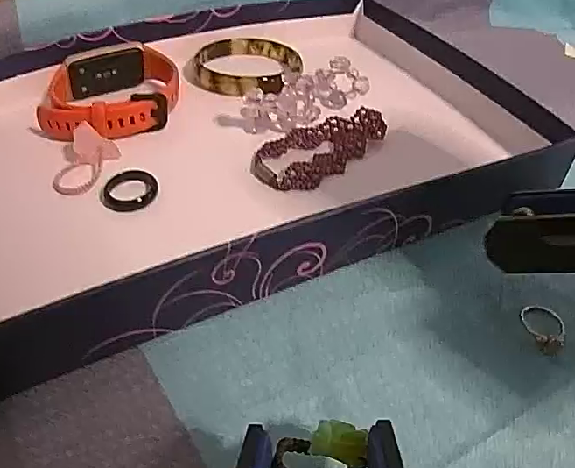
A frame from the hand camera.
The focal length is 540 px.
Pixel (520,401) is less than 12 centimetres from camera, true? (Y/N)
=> N
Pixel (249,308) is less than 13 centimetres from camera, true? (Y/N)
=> N
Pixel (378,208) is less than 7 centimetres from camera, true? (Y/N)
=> N
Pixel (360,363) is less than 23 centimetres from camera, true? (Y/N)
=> Y
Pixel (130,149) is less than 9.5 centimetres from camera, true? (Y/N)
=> N
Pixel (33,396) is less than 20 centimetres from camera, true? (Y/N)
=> Y
